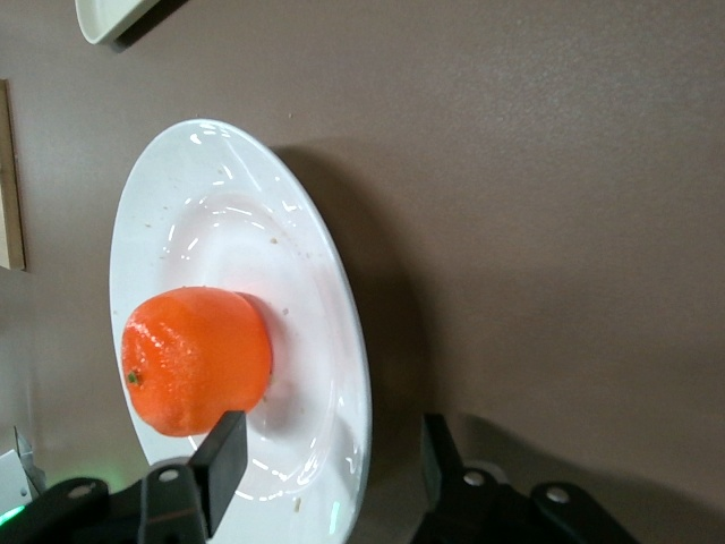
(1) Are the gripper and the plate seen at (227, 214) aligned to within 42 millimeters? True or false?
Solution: false
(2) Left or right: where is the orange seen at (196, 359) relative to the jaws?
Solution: I'm going with left.
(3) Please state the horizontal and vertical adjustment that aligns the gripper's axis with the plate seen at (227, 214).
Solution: It's 62 millimeters left and 83 millimeters up in the gripper's frame.
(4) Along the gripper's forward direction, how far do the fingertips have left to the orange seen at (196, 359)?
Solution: About 30 millimeters.
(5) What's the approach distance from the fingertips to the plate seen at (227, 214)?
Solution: It's 79 millimeters.
